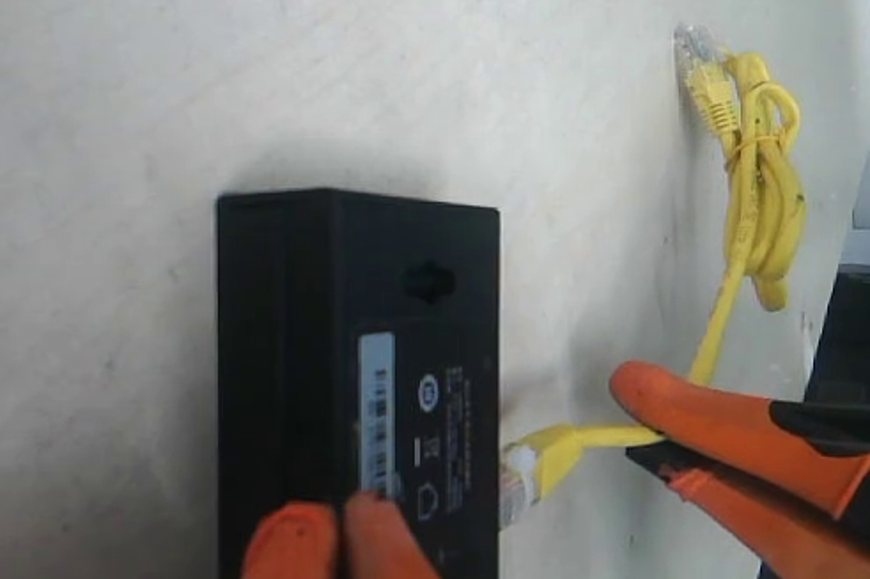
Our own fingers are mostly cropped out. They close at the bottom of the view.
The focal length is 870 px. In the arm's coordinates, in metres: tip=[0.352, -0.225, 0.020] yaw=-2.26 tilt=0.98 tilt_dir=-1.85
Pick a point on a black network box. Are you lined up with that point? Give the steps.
Black network box: at (357, 365)
Spot straight below the gripper: (203, 525)
Error right in the image: about 0.005 m
Error up in the image: about 0.026 m
Image right, in the arm's axes = (cos(yaw), sin(yaw)) = (cos(-2.26), sin(-2.26)) = (-0.636, -0.772)
Image up, in the arm's axes = (-sin(yaw), cos(yaw)) = (0.772, -0.636)
Move = error right * image right + error up * image up = 0.005 * (-0.636, -0.772) + 0.026 * (0.772, -0.636) = (0.017, -0.020) m
Goal = tip + move = (0.352, -0.225) + (0.017, -0.020) = (0.369, -0.245) m
Length of the move = sqrt(0.017^2 + (-0.020)^2) = 0.026 m
Lined up (within 0.02 m)? 0.026 >= 0.02, so no
